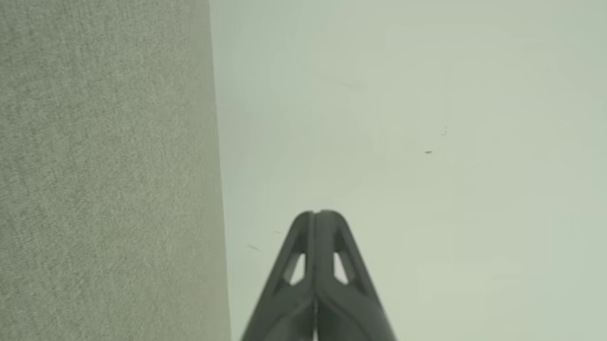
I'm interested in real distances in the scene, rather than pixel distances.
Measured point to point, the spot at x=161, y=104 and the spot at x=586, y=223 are 524 mm apart.
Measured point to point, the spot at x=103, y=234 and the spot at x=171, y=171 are 64 mm apart.
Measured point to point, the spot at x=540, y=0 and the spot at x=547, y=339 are 442 mm apart.
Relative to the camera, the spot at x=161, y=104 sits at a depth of 231 mm.
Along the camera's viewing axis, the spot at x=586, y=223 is 541 mm out.
